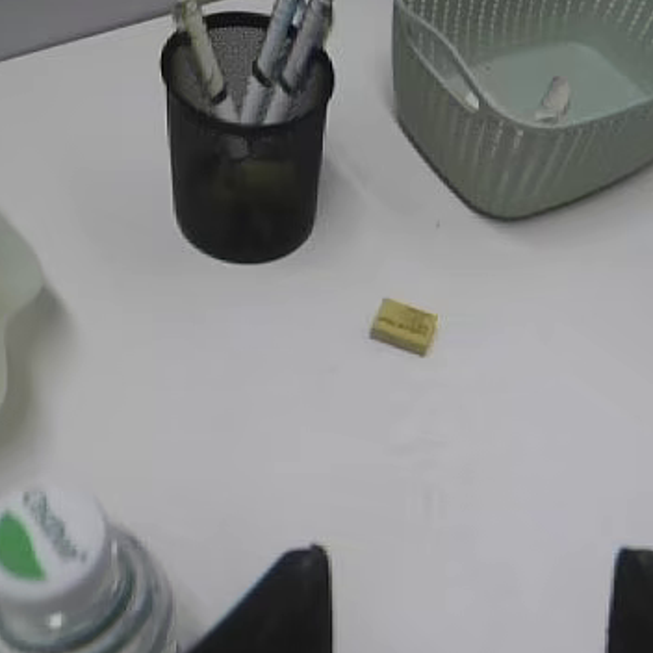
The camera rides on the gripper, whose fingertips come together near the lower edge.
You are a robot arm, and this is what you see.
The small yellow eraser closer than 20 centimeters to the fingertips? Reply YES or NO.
NO
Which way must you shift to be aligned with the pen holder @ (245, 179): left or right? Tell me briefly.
Left.
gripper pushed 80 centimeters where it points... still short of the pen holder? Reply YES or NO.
NO
